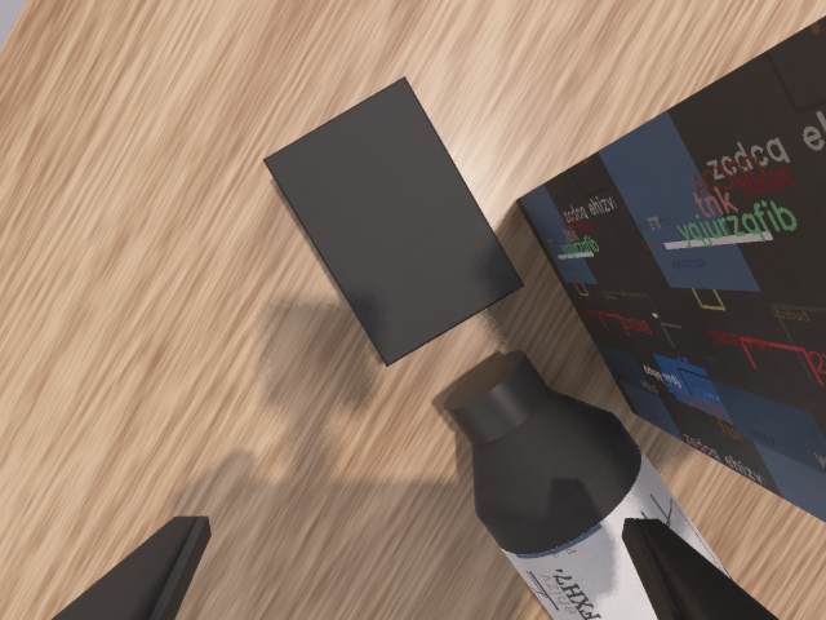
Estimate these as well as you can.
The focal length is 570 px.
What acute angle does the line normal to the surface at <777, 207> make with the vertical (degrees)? 90
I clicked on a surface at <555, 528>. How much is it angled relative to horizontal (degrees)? 19
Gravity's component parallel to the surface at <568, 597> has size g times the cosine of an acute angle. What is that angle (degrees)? 49
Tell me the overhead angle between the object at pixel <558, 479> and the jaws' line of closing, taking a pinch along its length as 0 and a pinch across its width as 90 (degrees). 54
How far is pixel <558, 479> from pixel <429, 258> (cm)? 7.4
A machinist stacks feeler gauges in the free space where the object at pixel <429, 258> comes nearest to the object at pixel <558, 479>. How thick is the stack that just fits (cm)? 1.7
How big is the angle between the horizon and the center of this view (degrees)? 86
